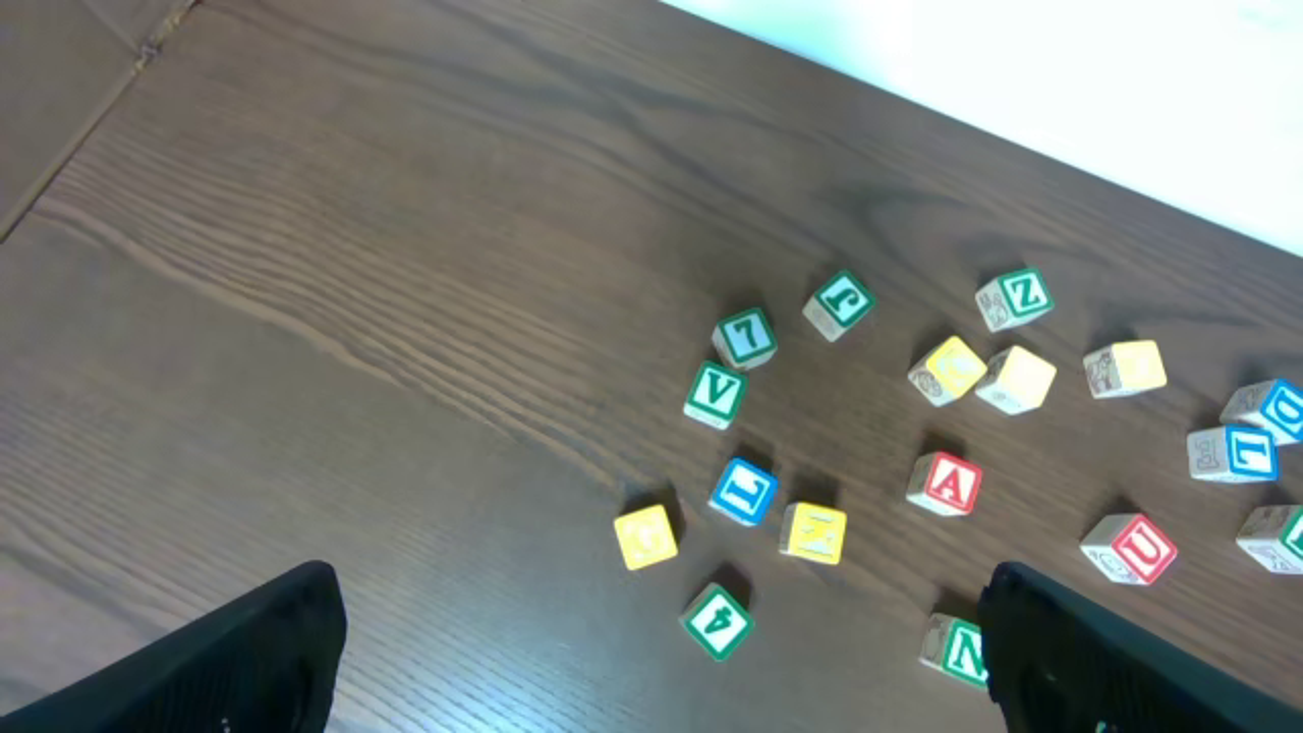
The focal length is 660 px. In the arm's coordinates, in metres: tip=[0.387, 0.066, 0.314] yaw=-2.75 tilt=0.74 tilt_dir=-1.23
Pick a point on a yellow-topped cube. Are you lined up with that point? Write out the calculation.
Yellow-topped cube: pixel (1014, 383)
Spot straight below the gripper: (626, 569)
Gap right in the picture ≈ 0.237 m
Gap up in the picture ≈ 0.113 m
Picture right, in the arm's axes = (cos(yaw), sin(yaw)) = (cos(-2.75), sin(-2.75)) = (-0.924, -0.382)
Picture up, in the arm's axes = (-sin(yaw), cos(yaw)) = (0.382, -0.924)
Move = gap right × picture right + gap up × picture up = 0.237 × (-0.924, -0.382) + 0.113 × (0.382, -0.924) = (-0.176, -0.195) m
Target = tip + move = (0.387, 0.066) + (-0.176, -0.195) = (0.211, -0.129) m
Length of the move = √((-0.176)² + (-0.195)²) = 0.263 m
Lined up (within 0.02 m)? 0.263 ≥ 0.02, so no
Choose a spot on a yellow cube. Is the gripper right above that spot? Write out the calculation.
Yellow cube: pixel (644, 532)
Spot straight below the gripper: (626, 569)
Gap right in the picture ≈ 0.009 m
Gap up in the picture ≈ 0.021 m
Picture right, in the arm's axes = (cos(yaw), sin(yaw)) = (cos(-2.75), sin(-2.75)) = (-0.924, -0.382)
Picture up, in the arm's axes = (-sin(yaw), cos(yaw)) = (0.382, -0.924)
Move = gap right × picture right + gap up × picture up = 0.009 × (-0.924, -0.382) + 0.021 × (0.382, -0.924) = (0.000, -0.023) m
Target = tip + move = (0.387, 0.066) + (0.000, -0.023) = (0.387, 0.043) m
Length of the move = √(0.000² + (-0.023)²) = 0.023 m
Lined up (within 0.02 m)? 0.023 ≥ 0.02, so no
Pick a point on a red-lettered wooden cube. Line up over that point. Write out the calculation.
Red-lettered wooden cube: pixel (1128, 548)
Spot straight below the gripper: (626, 569)
Gap right in the picture ≈ 0.294 m
Gap up in the picture ≈ 0.015 m
Picture right, in the arm's axes = (cos(yaw), sin(yaw)) = (cos(-2.75), sin(-2.75)) = (-0.924, -0.382)
Picture up, in the arm's axes = (-sin(yaw), cos(yaw)) = (0.382, -0.924)
Move = gap right × picture right + gap up × picture up = 0.294 × (-0.924, -0.382) + 0.015 × (0.382, -0.924) = (-0.266, -0.126) m
Target = tip + move = (0.387, 0.066) + (-0.266, -0.126) = (0.121, -0.060) m
Length of the move = √((-0.266)² + (-0.126)²) = 0.294 m
Lined up already (within 0.02 m)? 0.294 ≥ 0.02, so no
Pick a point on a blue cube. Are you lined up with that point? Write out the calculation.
Blue cube: pixel (748, 487)
Spot straight below the gripper: (626, 569)
Gap right in the picture ≈ 0.069 m
Gap up in the picture ≈ 0.047 m
Picture right, in the arm's axes = (cos(yaw), sin(yaw)) = (cos(-2.75), sin(-2.75)) = (-0.924, -0.382)
Picture up, in the arm's axes = (-sin(yaw), cos(yaw)) = (0.382, -0.924)
Move = gap right × picture right + gap up × picture up = 0.069 × (-0.924, -0.382) + 0.047 × (0.382, -0.924) = (-0.046, -0.070) m
Target = tip + move = (0.387, 0.066) + (-0.046, -0.070) = (0.341, -0.004) m
Length of the move = √((-0.046)² + (-0.070)²) = 0.084 m
Lined up (within 0.02 m)? 0.084 ≥ 0.02, so no
